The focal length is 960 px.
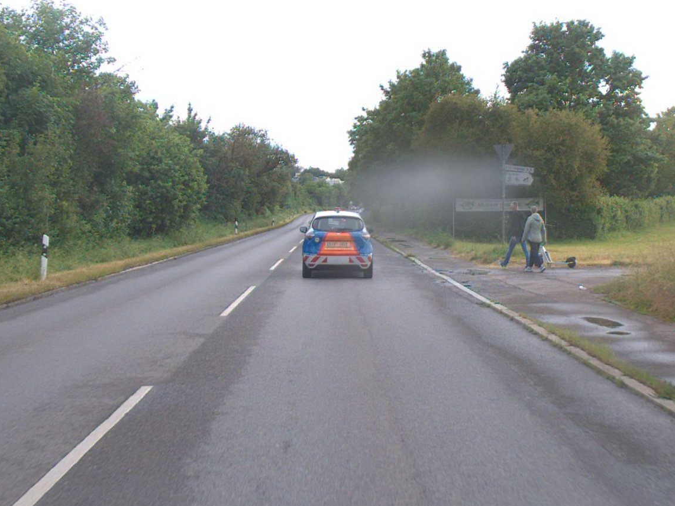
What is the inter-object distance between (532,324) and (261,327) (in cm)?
368

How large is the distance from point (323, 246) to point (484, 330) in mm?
9727

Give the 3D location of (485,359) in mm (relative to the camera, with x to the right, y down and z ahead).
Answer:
(1566, 1069, 10141)

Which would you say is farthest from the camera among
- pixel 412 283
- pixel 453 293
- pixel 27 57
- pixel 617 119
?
pixel 617 119

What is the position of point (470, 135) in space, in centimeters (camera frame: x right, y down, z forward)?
(706, -599, 5051)

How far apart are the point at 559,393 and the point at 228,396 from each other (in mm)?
2809

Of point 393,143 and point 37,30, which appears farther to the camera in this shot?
point 393,143

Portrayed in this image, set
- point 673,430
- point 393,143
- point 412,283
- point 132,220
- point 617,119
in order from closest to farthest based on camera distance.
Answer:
1. point 673,430
2. point 412,283
3. point 132,220
4. point 617,119
5. point 393,143

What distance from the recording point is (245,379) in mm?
8795

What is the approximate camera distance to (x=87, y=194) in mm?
37978

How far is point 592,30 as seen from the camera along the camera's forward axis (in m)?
68.7

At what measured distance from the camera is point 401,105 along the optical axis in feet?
257

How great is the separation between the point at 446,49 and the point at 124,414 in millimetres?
73702

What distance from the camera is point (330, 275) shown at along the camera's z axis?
918 inches

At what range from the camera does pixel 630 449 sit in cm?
639

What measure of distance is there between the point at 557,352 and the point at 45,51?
113 feet

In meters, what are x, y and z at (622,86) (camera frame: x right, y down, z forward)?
(20.35, -11.38, 67.54)

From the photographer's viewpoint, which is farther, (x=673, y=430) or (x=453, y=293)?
(x=453, y=293)

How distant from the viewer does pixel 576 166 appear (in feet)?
164

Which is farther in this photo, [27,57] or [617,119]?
[617,119]

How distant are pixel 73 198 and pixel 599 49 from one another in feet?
147

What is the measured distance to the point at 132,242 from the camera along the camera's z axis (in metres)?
41.8

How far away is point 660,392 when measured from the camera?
26.7 feet
